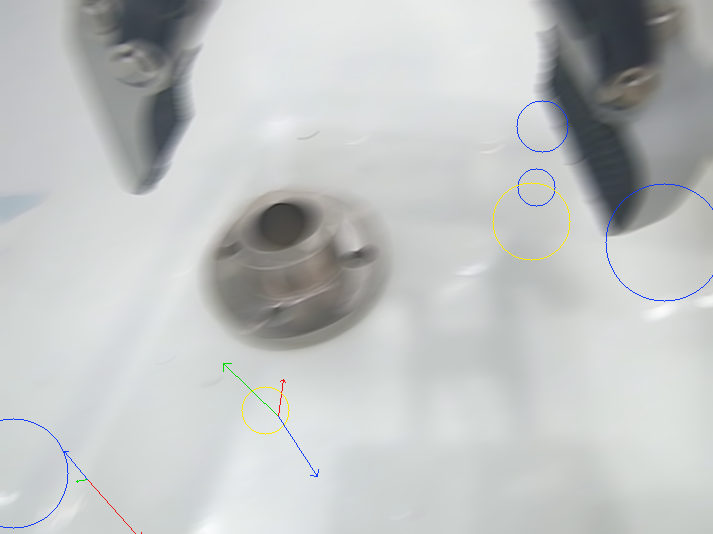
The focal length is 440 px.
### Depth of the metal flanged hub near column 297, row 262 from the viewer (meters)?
0.123

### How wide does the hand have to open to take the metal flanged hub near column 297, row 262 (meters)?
0.058

